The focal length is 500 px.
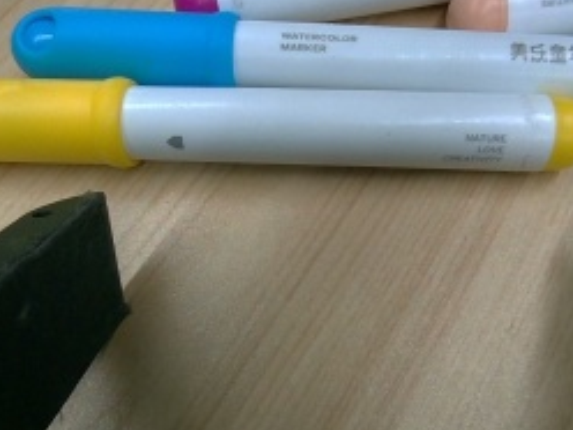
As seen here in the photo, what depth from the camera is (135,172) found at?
109 millimetres

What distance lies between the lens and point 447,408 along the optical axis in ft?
0.281

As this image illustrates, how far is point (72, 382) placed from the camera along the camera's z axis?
7.2 centimetres

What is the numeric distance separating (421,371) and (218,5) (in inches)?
3.38

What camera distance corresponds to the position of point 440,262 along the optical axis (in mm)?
96

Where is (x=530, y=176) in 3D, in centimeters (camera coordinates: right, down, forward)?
(5.2, -0.8, 10.3)

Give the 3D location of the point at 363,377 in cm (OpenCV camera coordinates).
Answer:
(1.4, 2.9, 8.9)

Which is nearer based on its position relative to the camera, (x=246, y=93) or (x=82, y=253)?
(x=82, y=253)

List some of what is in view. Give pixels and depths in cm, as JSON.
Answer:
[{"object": "yellow marker", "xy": [229, 125], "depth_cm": 9.6}, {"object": "blue marker", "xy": [333, 54], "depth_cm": 10.0}]

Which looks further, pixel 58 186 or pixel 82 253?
pixel 58 186

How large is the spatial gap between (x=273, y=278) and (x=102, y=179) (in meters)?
0.043

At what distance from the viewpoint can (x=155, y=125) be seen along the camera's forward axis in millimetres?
97

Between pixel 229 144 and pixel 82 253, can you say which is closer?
pixel 82 253

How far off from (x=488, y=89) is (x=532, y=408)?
0.061 meters

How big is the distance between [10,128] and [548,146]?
0.335ft

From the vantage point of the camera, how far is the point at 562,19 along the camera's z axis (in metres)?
0.105

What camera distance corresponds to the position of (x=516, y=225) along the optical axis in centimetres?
9.9

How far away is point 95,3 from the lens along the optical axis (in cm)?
12.9
